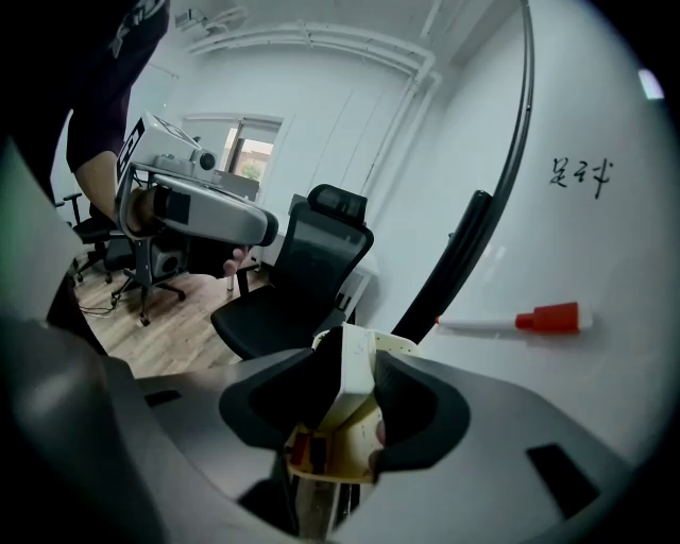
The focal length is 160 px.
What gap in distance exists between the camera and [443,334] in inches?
5.06

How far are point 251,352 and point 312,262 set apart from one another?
22.22 inches

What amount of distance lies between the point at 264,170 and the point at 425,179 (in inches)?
68.78

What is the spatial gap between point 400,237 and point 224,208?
54.86 inches

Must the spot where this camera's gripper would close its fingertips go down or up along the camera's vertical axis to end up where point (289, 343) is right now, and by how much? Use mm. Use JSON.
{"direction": "down", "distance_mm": 281}

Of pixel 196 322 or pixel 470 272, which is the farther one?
pixel 196 322

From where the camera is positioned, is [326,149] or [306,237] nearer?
[306,237]

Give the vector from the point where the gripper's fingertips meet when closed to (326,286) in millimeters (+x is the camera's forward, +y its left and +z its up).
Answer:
(832, 79, -34)

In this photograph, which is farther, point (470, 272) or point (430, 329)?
point (430, 329)

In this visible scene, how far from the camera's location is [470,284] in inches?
4.72

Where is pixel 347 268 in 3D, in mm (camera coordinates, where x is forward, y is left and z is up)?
(896, -37, 18)

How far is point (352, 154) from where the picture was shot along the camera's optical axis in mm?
1425

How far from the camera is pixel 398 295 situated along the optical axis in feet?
3.257

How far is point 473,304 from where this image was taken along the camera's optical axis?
0.358 feet

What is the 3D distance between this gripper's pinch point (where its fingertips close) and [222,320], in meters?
0.757

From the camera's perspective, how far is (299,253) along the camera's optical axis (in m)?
0.937

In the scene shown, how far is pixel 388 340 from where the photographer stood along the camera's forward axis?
0.495 feet

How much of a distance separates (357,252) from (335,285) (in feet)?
0.755

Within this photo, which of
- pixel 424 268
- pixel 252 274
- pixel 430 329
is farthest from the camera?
pixel 252 274

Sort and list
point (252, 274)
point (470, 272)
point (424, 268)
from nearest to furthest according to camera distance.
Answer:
point (470, 272)
point (424, 268)
point (252, 274)

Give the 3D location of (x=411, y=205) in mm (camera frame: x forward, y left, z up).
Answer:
(1312, -631, 592)

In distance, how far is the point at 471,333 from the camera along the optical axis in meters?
0.100

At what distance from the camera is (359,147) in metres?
1.388

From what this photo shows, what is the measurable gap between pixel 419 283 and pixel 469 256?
0.756 metres

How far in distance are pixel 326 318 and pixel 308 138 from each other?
1.790 metres

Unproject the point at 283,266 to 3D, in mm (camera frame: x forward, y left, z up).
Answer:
(976, 366, 34)

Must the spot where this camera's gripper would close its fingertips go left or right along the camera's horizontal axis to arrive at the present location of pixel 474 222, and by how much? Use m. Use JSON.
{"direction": "right", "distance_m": 0.138}
